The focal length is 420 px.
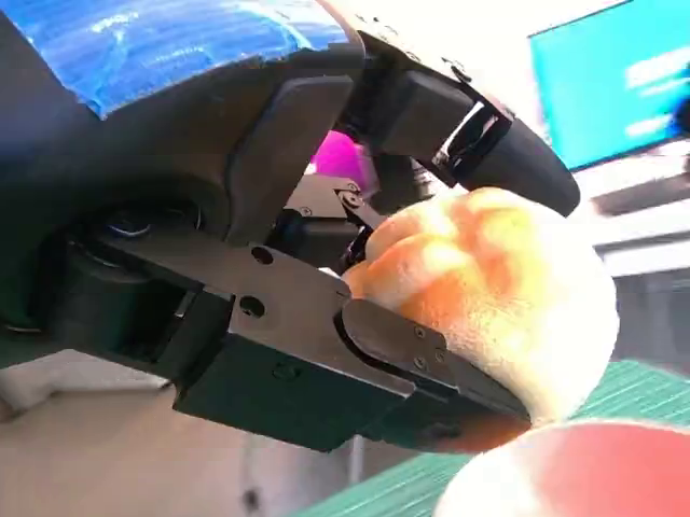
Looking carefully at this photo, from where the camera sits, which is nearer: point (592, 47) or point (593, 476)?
point (593, 476)

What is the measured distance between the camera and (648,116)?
38.62 inches

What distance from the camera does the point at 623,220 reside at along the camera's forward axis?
0.957 meters

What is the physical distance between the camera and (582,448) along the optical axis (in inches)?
11.94

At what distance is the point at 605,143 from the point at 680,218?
0.236 m

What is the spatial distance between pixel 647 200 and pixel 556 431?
93.2 cm

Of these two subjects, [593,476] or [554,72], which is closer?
[593,476]

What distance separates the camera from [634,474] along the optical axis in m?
0.285

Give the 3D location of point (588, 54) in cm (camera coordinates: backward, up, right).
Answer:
(-97.7, 48.4, 57.1)

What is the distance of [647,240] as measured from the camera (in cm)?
96.7

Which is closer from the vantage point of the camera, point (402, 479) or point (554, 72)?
point (402, 479)

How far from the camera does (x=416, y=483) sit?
42.8cm

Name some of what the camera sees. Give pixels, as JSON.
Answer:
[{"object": "roll", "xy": [496, 292]}]

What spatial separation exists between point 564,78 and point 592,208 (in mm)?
319

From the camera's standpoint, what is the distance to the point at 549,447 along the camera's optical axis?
30.8 cm

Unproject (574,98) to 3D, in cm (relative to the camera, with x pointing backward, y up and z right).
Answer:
(-100.1, 38.9, 55.1)

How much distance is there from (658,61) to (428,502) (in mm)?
1089

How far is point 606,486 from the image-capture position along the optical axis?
294 mm
